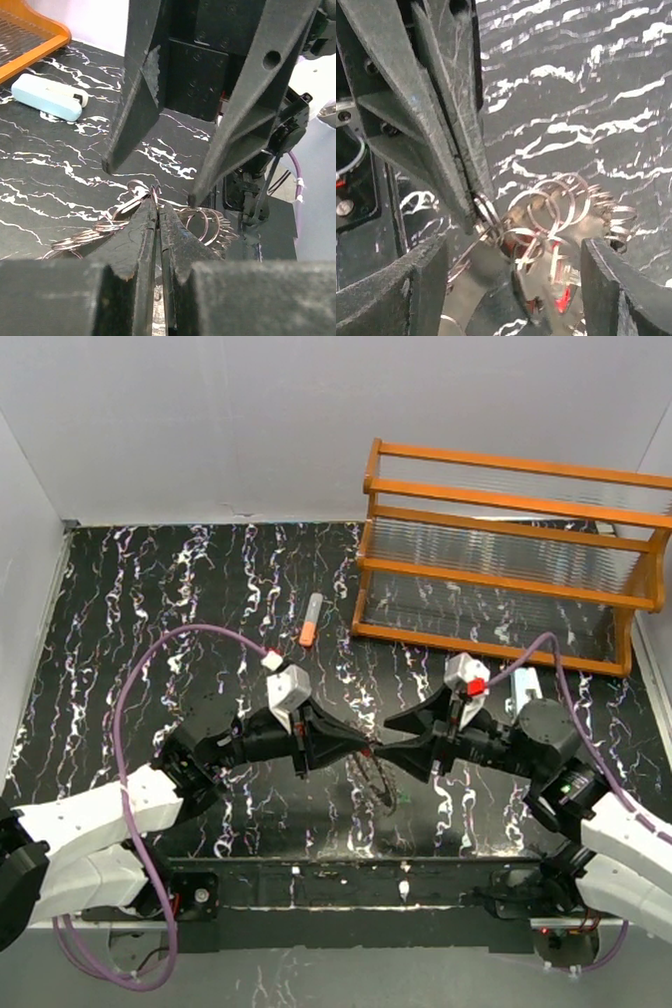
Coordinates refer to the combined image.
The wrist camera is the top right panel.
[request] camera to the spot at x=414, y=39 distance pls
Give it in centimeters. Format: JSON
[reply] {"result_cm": 17.0}
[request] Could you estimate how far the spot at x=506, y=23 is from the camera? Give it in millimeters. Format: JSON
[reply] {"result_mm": 642}
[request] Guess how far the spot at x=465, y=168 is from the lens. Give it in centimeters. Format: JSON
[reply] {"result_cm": 16.0}
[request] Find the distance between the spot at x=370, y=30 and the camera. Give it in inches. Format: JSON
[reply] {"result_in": 6.1}
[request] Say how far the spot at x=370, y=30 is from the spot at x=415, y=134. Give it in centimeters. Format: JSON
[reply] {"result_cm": 4.0}
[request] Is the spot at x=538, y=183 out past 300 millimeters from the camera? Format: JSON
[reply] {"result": true}
